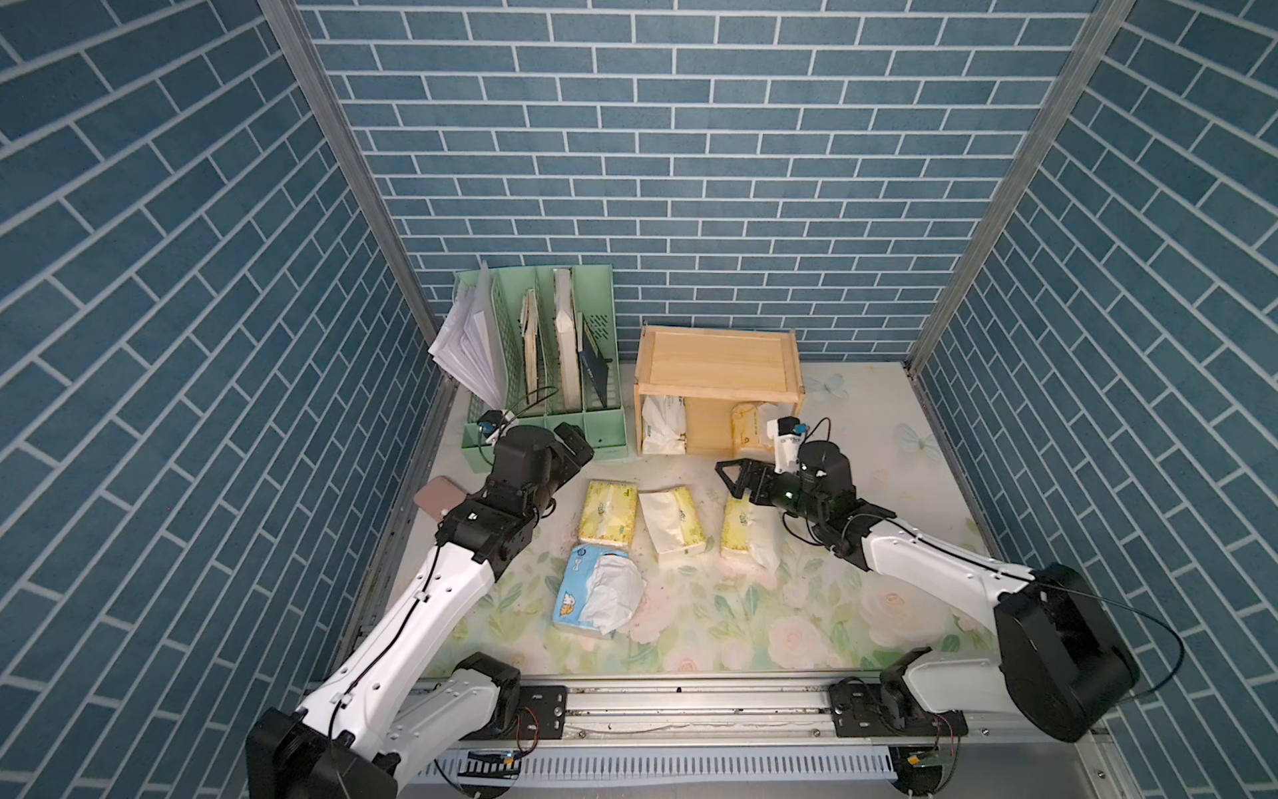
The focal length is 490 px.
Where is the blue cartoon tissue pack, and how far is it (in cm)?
(600, 590), 81.1 cm
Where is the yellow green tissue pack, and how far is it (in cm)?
(607, 515), 91.9 cm
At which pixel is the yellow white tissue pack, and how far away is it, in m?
(673, 524), 0.910 m
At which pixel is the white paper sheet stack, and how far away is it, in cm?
(472, 343), 90.3 cm
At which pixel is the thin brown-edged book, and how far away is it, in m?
(530, 310), 1.031 m
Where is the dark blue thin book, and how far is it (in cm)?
(596, 368), 104.4 cm
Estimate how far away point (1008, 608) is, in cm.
44.5
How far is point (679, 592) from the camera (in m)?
0.879
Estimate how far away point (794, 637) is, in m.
0.830
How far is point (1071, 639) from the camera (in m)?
0.466
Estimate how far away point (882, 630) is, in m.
0.841
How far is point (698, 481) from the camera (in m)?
1.021
